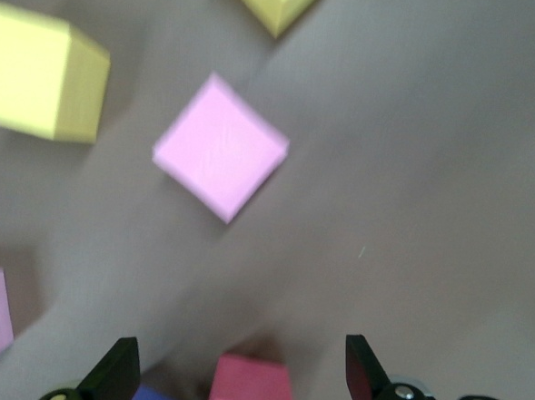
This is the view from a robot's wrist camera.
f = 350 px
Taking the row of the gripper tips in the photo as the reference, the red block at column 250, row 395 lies below it.
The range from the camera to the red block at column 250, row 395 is 10.3in.
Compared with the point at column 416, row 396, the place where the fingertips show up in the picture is higher.
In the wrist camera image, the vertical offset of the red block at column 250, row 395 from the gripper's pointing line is 3.4in down.
